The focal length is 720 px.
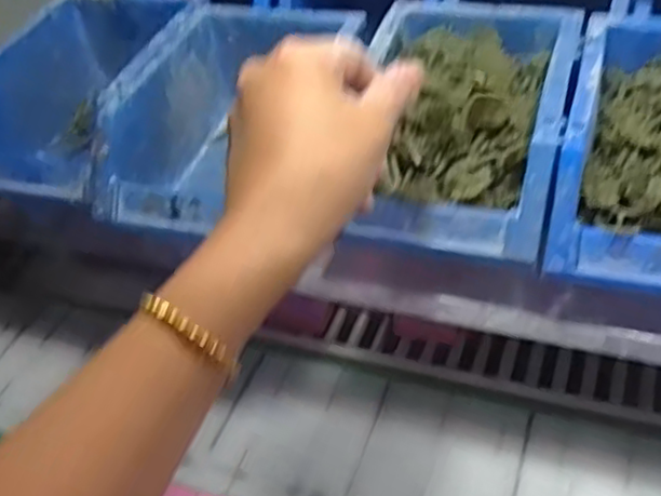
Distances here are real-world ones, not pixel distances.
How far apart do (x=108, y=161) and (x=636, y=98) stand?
1.019 ft

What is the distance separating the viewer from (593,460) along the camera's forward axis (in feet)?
1.38

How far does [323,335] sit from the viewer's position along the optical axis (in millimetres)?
530

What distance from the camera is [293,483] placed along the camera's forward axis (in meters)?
0.43

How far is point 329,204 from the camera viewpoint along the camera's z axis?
0.961 feet

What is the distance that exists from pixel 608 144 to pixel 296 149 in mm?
196

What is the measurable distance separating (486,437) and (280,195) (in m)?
0.24

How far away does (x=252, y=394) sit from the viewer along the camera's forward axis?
0.48 meters

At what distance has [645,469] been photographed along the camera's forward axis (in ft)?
1.35

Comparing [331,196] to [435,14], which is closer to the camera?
[331,196]

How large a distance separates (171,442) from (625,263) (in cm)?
23.4

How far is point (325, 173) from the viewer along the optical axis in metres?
0.29

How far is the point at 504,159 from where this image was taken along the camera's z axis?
39.9 centimetres

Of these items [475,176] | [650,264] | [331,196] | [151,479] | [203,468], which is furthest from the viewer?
[203,468]

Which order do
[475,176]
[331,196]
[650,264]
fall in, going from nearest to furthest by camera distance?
[331,196] → [650,264] → [475,176]

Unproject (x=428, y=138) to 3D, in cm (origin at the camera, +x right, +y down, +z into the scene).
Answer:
(5.6, -6.1, 41.1)

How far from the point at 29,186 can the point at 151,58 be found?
0.365ft

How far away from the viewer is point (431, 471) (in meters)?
0.43

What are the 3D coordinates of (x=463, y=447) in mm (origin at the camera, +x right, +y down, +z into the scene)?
(84, 126, 439)

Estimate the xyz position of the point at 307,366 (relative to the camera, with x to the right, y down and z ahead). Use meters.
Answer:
(-0.016, 0.084, 0.504)

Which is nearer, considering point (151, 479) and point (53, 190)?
point (151, 479)

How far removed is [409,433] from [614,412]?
0.433 ft

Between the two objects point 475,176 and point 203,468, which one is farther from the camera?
point 203,468
